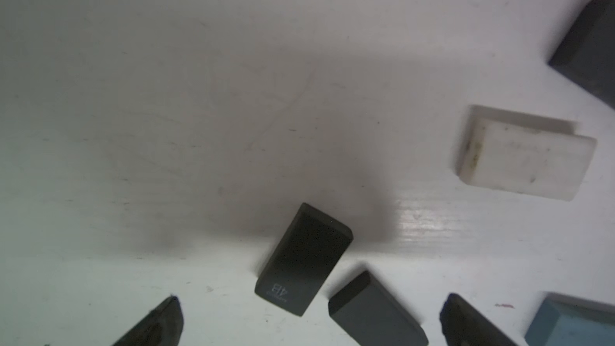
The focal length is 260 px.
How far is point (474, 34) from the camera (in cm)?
9.5
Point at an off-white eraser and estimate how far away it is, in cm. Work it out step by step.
Pixel: (518, 159)
Edge pixels: (466, 149), (585, 171)
Apparent size = √((585 − 466)² + (171 − 149)²) = 121 px
Actual size ≈ 4.5 cm
Distance from the camera = focal length × actual size / apparent size = 260 × 4.5 / 121 = 9.7 cm
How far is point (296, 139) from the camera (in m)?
0.107
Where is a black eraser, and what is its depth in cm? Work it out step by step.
Pixel: (368, 312)
Edge pixels: (357, 342), (398, 303)
Apparent size = √((398 − 357)² + (342 − 303)²) = 57 px
Actual size ≈ 2.6 cm
Distance from the camera = focal length × actual size / apparent size = 260 × 2.6 / 57 = 11.9 cm
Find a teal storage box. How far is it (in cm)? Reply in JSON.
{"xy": [573, 333], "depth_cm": 12.2}
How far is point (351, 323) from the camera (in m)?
0.121
